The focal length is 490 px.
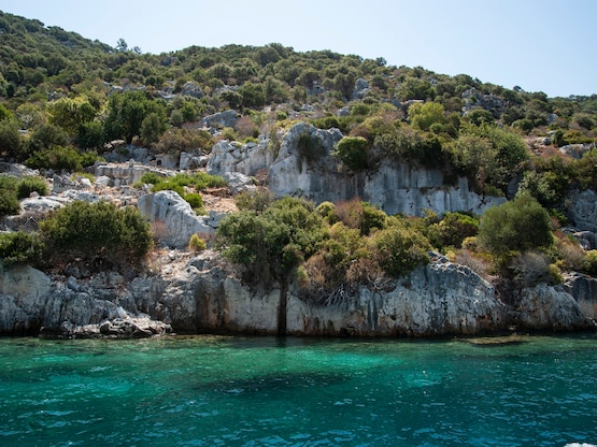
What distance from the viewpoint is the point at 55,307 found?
97.3ft

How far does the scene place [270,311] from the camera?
104 feet

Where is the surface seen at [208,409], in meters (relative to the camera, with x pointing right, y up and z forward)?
(-2.97, -6.14, 15.92)

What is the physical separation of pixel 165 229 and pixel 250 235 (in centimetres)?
954

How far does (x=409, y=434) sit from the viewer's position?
46.3 ft

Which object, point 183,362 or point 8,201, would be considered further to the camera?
point 8,201

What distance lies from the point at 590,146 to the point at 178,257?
2134 inches

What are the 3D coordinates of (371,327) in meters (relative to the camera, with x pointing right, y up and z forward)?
(4.61, -6.55, 30.87)

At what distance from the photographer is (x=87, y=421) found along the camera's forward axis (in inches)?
572

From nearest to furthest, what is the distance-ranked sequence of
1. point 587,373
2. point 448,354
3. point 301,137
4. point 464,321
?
point 587,373 < point 448,354 < point 464,321 < point 301,137

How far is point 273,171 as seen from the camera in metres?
47.9

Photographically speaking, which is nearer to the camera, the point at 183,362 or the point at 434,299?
the point at 183,362

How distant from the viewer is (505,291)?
3442 cm

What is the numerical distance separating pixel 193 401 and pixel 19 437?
5.45 meters

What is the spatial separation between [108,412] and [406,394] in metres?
10.4

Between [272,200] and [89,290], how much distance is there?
16733 millimetres

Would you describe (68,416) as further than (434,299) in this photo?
No

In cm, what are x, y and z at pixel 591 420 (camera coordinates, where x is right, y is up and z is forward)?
(908, -613, 1539)

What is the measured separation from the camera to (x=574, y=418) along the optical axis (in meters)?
15.6

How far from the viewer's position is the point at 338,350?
26.2 meters

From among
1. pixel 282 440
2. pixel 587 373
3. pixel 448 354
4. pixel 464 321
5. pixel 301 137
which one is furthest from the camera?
pixel 301 137

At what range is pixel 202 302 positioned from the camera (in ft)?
104

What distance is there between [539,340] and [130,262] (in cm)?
2672
